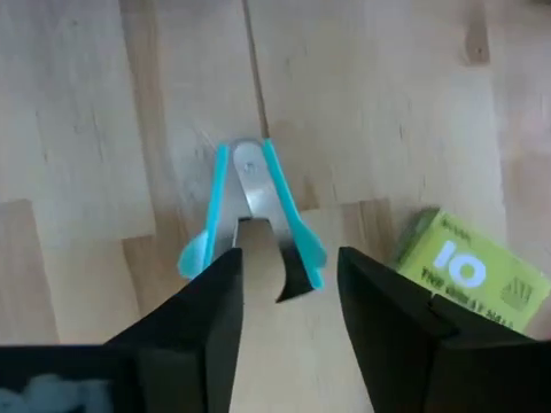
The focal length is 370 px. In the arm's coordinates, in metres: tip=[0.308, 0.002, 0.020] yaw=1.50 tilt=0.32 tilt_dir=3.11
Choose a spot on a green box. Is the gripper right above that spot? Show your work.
Green box: pixel (472, 279)
Spot straight below the gripper: (295, 257)
Error right in the image ≈ 0.065 m
Error up in the image ≈ -0.008 m
Image right, in the arm's axes = (cos(yaw), sin(yaw)) = (cos(1.50), sin(1.50)) = (0.071, 0.997)
Image up, in the arm's axes = (-sin(yaw), cos(yaw)) = (-0.997, 0.071)
Move = error right × image right + error up × image up = 0.065 × (0.071, 0.997) + (-0.008) × (-0.997, 0.071) = (0.013, 0.064) m
Target = tip + move = (0.308, 0.002) + (0.013, 0.064) = (0.321, 0.066) m
Distance to move = √(0.013² + 0.064²) = 0.065 m
Lined up (within 0.02 m)? 0.065 ≥ 0.02, so no
